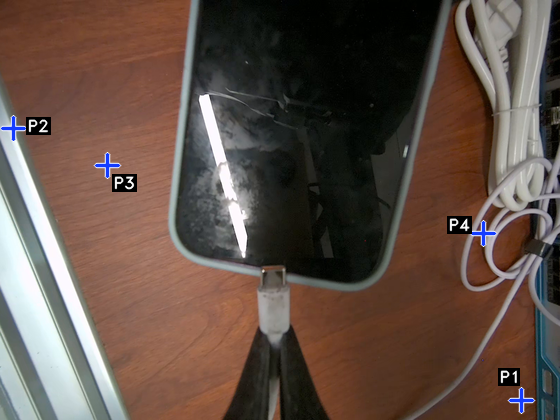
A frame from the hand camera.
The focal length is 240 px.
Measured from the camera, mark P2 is 13.8 cm away.
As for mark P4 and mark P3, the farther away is mark P4.
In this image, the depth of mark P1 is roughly 26.6 cm.
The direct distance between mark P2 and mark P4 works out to 37.5 cm.
